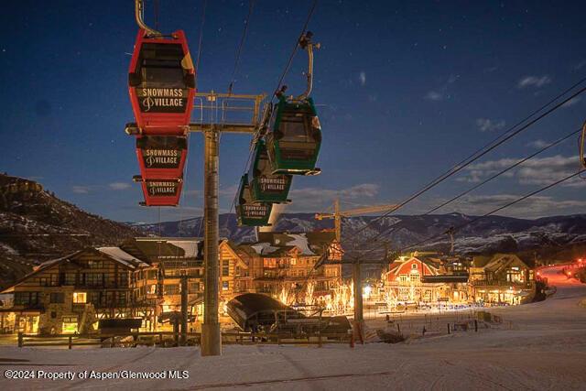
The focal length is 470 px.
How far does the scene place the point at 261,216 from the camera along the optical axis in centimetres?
2077

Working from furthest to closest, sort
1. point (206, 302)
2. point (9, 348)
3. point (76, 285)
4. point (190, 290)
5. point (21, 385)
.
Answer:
point (190, 290) → point (76, 285) → point (9, 348) → point (206, 302) → point (21, 385)

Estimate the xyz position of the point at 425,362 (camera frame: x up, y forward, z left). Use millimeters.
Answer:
(-4862, 13789, -3860)

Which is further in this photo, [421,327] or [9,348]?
[421,327]

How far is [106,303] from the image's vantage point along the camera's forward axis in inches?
1879

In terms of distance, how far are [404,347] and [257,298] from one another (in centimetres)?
1842

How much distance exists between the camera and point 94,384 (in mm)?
10953

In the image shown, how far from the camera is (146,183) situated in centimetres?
1377

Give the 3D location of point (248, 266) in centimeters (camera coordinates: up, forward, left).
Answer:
(-1085, 7275, 684)

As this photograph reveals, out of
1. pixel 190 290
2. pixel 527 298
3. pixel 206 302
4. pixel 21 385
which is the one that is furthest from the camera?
pixel 527 298

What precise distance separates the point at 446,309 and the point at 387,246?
3931 cm

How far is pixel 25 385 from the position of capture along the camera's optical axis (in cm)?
1099

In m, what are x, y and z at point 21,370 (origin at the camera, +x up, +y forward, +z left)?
(-4.87, 13.16, 7.56)

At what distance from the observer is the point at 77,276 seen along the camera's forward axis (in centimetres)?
4750

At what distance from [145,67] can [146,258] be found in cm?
5056

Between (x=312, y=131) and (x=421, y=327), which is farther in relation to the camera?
(x=421, y=327)

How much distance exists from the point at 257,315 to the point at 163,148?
25942 mm

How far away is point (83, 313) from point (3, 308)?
7448 millimetres

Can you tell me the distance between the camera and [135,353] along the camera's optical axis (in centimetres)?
1762

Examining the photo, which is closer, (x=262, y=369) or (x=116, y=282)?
(x=262, y=369)

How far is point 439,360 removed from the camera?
14.3 metres

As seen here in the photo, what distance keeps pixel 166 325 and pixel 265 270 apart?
75.1 feet

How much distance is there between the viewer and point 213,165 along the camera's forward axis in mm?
15164
